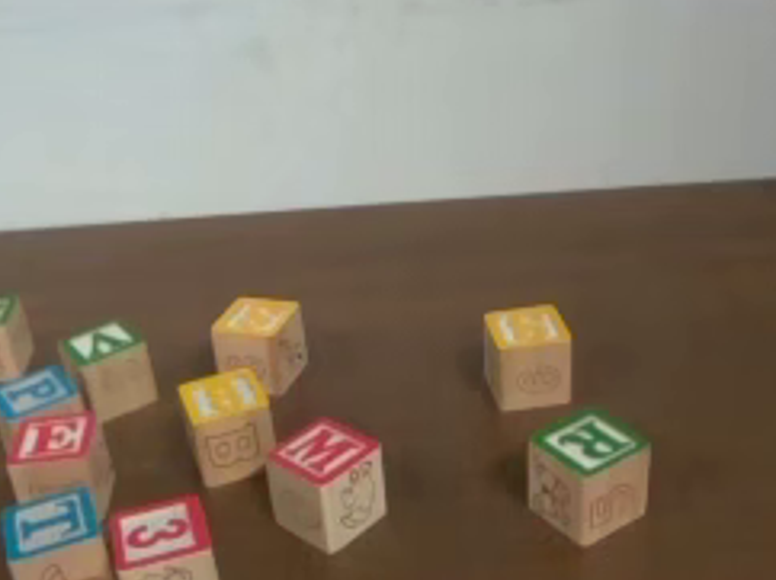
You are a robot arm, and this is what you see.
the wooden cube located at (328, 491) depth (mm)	351
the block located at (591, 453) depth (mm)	350
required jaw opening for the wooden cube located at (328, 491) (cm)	4.1
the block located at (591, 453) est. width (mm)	39
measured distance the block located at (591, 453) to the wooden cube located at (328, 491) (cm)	8.9
